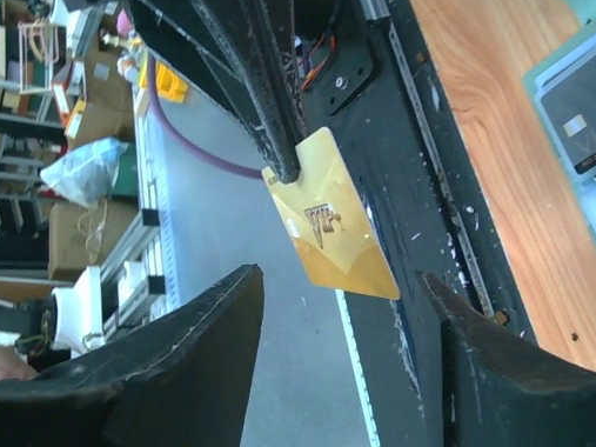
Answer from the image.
Question: Give me the direct distance from the point at 259,439 to the point at 578,339. [meters]
Answer: 0.358

Question: Could you tell me how far apart the point at 14,137 and the point at 515,202 really are? [meters]
Answer: 4.980

Question: Can you tell how much farther the camera is from the point at 67,341 than from the point at 259,439? [meters]
Answer: 0.413

Question: How far is it from the point at 67,341 over to the point at 263,33? [meters]
Answer: 0.909

Question: Give me the difference in range between the point at 341,31 and the point at 515,202, the first being farther. [meters]
Answer: 0.147

Question: Range to the point at 14,137? [meters]
Answer: 4.536

Question: the depth at the point at 263,33? [meters]
Answer: 0.150

Question: I need to know: is the point at 578,339 over 0.15 metres from the camera?
Answer: Yes

